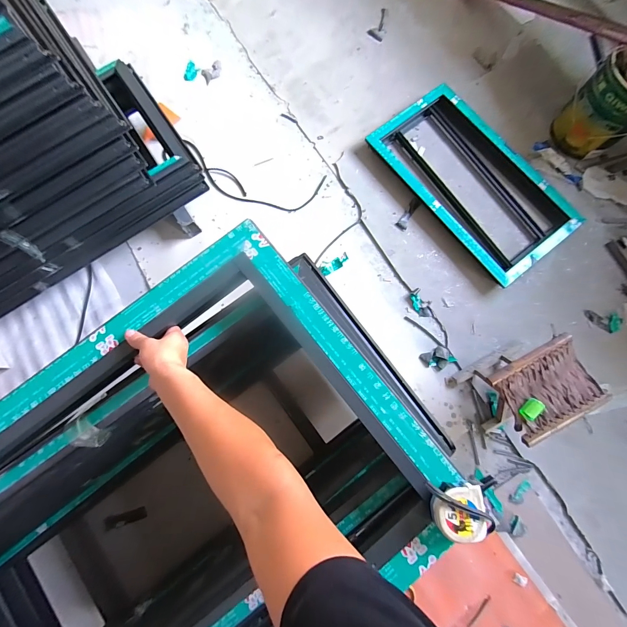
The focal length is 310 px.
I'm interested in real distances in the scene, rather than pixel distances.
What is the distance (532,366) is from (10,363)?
1998 mm

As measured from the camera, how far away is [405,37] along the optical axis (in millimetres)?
1594

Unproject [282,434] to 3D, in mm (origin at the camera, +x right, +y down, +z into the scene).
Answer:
(-121, 464, 1176)

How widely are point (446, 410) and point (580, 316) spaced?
732mm

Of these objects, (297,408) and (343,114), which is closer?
(297,408)

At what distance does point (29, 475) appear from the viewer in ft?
1.699

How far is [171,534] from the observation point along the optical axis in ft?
3.604

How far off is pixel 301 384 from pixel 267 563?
35.96 inches

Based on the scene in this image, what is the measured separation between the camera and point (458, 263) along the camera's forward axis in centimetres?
135.9

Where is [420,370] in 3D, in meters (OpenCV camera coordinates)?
(0.444, 0.237, 1.273)

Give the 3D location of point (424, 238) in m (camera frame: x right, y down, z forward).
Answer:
(0.500, -0.337, 1.380)

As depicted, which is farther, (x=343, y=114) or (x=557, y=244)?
(x=343, y=114)

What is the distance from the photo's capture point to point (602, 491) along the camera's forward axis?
1.190 meters

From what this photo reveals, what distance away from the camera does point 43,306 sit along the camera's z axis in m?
1.295

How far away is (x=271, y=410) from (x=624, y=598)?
1435 mm

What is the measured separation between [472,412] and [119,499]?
4.679ft

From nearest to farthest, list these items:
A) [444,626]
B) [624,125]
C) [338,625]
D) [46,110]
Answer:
1. [338,625]
2. [46,110]
3. [444,626]
4. [624,125]

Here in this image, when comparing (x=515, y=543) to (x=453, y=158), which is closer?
(x=515, y=543)

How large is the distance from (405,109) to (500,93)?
1.860 feet

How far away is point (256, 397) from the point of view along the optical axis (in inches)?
46.61

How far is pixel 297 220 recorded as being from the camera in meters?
1.409

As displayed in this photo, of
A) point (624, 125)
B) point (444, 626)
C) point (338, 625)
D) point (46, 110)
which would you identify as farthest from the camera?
point (624, 125)

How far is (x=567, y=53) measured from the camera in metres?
1.622
